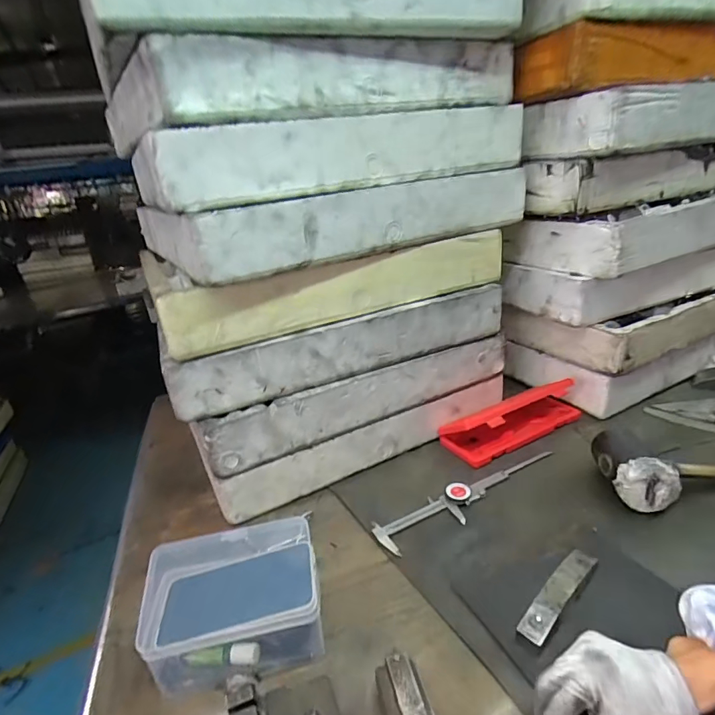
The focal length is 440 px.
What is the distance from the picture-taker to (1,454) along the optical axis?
2186 millimetres

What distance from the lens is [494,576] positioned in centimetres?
54.0

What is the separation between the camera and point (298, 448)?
67.1cm

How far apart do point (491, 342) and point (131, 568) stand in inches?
26.07

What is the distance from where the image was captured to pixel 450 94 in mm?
663

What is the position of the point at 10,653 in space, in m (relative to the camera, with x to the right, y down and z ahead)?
(-1.156, 0.984, 1.476)

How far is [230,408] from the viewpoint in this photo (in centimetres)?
62.0

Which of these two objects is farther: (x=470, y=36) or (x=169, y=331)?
(x=470, y=36)

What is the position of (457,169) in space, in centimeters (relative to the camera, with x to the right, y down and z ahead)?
(15.2, -28.5, 67.2)

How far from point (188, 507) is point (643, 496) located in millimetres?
672

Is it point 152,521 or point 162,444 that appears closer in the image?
point 152,521

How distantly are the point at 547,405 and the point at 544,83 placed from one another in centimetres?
55.8

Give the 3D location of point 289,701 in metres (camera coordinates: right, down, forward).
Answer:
(-0.063, 0.317, 0.408)

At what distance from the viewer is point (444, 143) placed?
25.56 inches

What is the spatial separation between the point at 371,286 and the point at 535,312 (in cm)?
39.1

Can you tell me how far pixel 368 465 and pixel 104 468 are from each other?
162.1 centimetres

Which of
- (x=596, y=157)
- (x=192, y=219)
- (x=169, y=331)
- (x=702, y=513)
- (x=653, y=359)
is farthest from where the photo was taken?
(x=653, y=359)

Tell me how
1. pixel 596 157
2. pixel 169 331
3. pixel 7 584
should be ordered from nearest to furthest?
pixel 169 331 → pixel 596 157 → pixel 7 584

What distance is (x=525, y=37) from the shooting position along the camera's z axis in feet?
2.357

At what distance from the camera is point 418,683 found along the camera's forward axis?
0.394m

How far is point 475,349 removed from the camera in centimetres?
78.3

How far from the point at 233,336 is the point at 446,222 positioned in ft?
1.192

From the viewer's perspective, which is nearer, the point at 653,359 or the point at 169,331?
the point at 169,331
